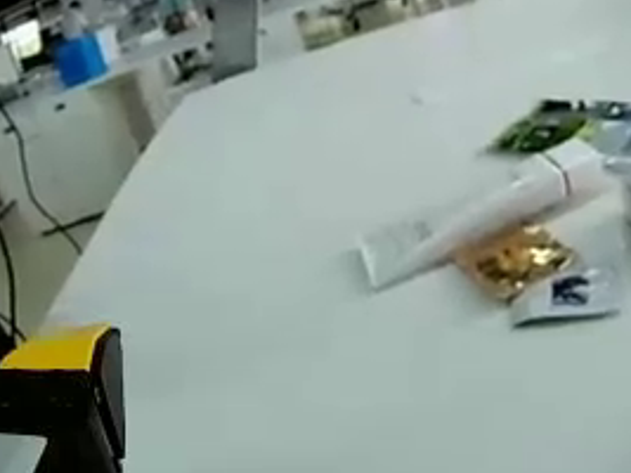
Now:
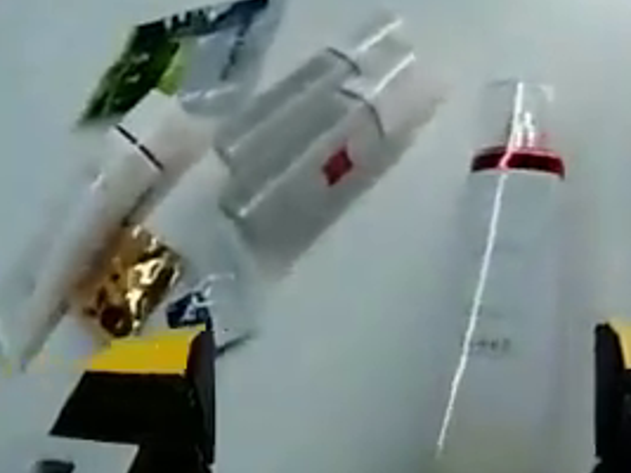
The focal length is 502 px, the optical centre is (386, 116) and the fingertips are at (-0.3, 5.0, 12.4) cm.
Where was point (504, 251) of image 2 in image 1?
out of view
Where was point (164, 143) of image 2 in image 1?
[574, 177]
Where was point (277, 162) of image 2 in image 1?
out of view
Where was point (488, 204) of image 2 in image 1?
out of view
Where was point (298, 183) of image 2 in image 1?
out of view
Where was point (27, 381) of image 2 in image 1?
[385, 299]
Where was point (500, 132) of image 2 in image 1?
out of view
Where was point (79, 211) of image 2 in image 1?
[496, 196]
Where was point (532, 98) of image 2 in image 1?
out of view
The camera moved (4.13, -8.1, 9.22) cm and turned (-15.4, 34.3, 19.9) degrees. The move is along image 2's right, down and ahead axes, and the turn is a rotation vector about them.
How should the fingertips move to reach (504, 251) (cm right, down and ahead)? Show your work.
In image 1: out of view, so can't triangulate
Estimated depth ≈ 15.7 cm
Right of the camera ≈ 3.9 cm
Down from the camera ≈ 4.4 cm
From the fingertips = (right, down, depth) - fingertips = (3.9, 4.4, 15.7) - (-0.3, 5.0, 12.4) = (4.2, -0.6, 3.3) cm
Between the fingers? no
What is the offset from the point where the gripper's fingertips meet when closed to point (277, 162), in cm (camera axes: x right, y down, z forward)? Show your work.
In image 1: out of view, so can't triangulate
Estimated depth ≈ 22.6 cm
Right of the camera = (x - centre x) · depth / focal length = (277 - 386) · 22.6 / 502 = -4.9 cm
Down from the camera = (y - centre y) · depth / focal length = (162 - 116) · 22.6 / 502 = 2.1 cm
From the fingertips = (right, down, depth) - fingertips = (-4.9, 2.1, 22.6) - (-0.3, 5.0, 12.4) = (-4.6, -2.9, 10.2) cm
Between the fingers? no
